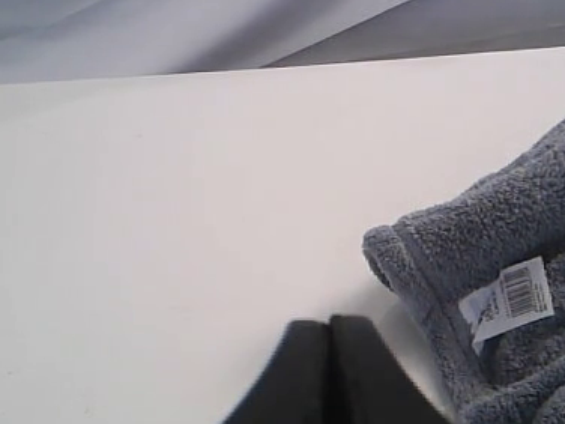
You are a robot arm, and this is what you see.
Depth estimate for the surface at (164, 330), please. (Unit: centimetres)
around 40.6 centimetres
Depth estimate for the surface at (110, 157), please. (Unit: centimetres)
around 58.7 centimetres
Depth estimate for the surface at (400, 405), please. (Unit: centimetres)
around 8.7 centimetres
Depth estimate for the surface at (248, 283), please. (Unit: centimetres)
around 42.6 centimetres
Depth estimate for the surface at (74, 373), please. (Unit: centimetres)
around 39.1 centimetres
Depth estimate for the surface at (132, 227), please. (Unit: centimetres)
around 49.8 centimetres
